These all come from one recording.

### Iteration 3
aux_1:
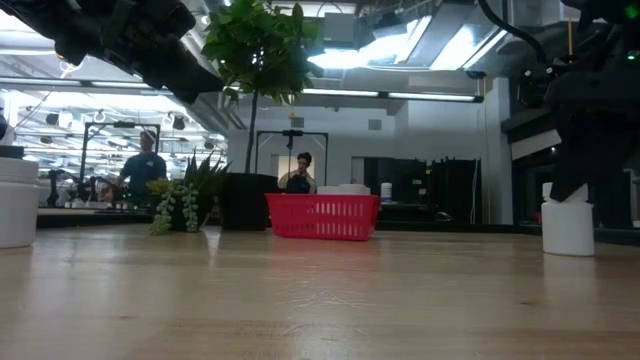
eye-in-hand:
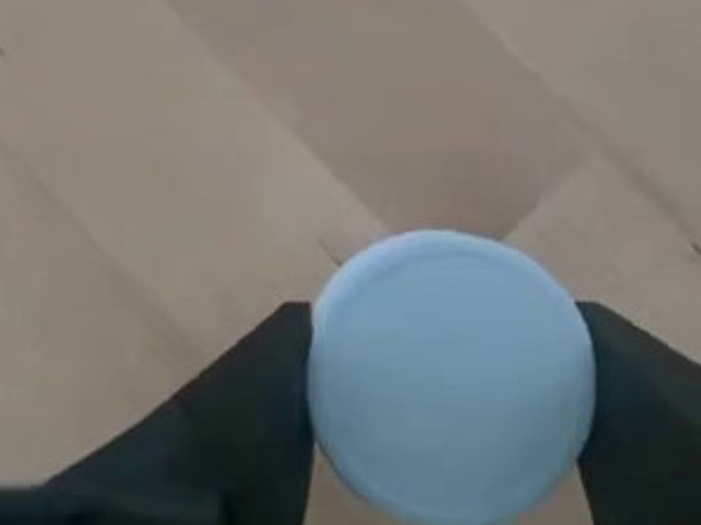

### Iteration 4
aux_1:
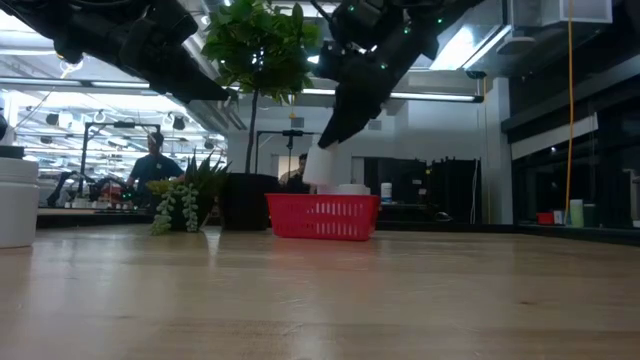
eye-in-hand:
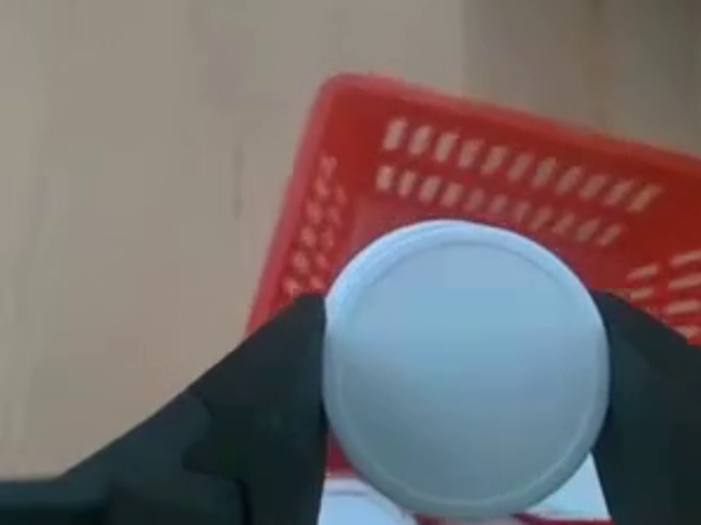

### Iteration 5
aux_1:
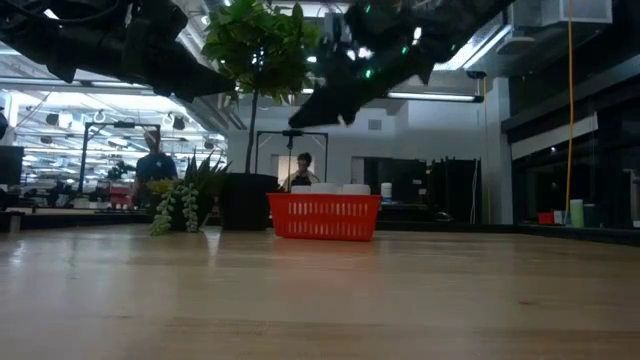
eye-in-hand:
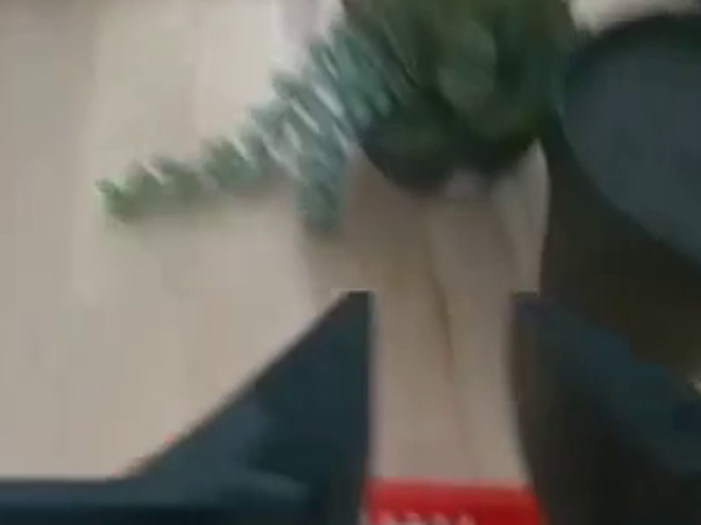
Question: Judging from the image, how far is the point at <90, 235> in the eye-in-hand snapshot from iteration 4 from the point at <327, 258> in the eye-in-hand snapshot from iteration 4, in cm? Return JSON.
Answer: {"result_cm": 7.6}

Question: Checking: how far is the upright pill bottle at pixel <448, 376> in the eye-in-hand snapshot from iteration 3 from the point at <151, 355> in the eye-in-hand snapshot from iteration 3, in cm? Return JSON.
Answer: {"result_cm": 9.3}

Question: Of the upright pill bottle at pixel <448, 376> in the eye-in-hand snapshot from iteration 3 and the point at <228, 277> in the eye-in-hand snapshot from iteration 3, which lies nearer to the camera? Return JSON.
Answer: {"result": "upright pill bottle at pixel <448, 376> in the eye-in-hand snapshot from iteration 3"}

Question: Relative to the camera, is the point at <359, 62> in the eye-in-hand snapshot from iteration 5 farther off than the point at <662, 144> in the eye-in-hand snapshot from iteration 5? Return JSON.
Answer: {"result": true}

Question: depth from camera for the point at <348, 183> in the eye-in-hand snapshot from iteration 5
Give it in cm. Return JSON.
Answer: {"result_cm": 33.2}

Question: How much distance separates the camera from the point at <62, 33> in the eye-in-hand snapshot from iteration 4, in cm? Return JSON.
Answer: {"result_cm": 25.5}

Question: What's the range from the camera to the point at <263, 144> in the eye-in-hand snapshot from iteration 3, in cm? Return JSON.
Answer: {"result_cm": 16.9}

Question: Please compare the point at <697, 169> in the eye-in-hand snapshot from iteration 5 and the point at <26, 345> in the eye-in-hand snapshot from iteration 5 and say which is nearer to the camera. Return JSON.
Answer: {"result": "point at <697, 169> in the eye-in-hand snapshot from iteration 5"}

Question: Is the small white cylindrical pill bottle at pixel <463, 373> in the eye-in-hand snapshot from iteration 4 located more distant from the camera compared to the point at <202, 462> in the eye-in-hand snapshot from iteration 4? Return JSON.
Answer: {"result": true}

